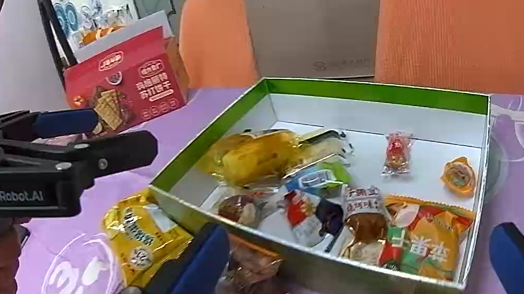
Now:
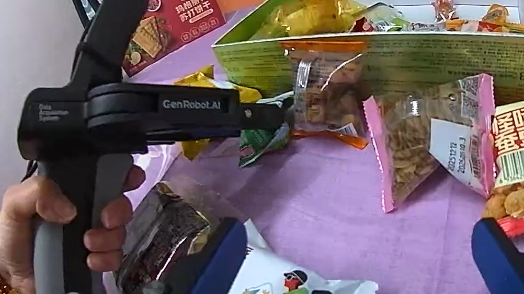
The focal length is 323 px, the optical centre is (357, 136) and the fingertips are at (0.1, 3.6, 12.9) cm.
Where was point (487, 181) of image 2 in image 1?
out of view
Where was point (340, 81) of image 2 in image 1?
[257, 280]
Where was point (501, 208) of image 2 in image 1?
out of view
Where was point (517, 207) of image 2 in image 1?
out of view
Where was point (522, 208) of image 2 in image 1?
out of view
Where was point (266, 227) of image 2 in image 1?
out of view
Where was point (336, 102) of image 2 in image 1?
[255, 290]
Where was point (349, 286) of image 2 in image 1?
out of view
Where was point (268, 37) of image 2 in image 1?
[206, 176]
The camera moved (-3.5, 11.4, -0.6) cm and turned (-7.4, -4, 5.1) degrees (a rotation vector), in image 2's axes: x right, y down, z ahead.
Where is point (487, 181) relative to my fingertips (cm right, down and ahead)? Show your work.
In image 1: out of view, so can't triangulate
Estimated depth ≈ 16.7 cm
Right of the camera ≈ 7.2 cm
Down from the camera ≈ 2.5 cm
From the fingertips = (right, down, depth) - fingertips = (7.2, 2.5, 16.7) - (0.1, 3.6, 12.9) = (7.1, -1.1, 3.8) cm
Is that point where the fingertips would close? no
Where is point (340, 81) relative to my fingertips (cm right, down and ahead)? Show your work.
In image 1: (257, 280)
Lens distortion: too large to triangulate
Estimated depth ≈ 21.5 cm
Right of the camera = (x - centre x) × depth / focal length = (340 - 357) × 21.5 / 323 = -1.1 cm
Down from the camera = (y - centre y) × depth / focal length = (81 - 136) × 21.5 / 323 = -3.7 cm
From the fingertips = (right, down, depth) - fingertips = (-1.1, -3.7, 21.5) - (0.1, 3.6, 12.9) = (-1.2, -7.3, 8.6) cm
Is that point where the fingertips would close? no
